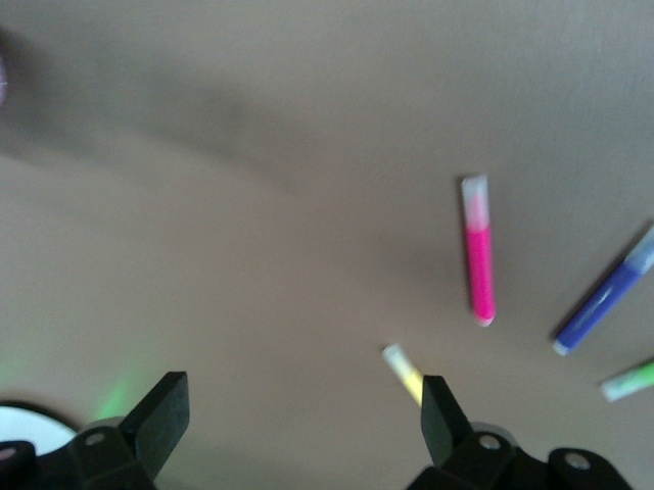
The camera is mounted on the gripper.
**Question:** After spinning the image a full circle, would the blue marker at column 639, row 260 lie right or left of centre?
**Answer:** Right

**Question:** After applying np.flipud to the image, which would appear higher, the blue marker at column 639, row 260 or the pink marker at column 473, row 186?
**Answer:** The blue marker

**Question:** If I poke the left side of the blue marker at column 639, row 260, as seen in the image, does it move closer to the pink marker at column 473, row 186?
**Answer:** No

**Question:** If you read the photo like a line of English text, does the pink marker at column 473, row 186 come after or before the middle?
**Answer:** After

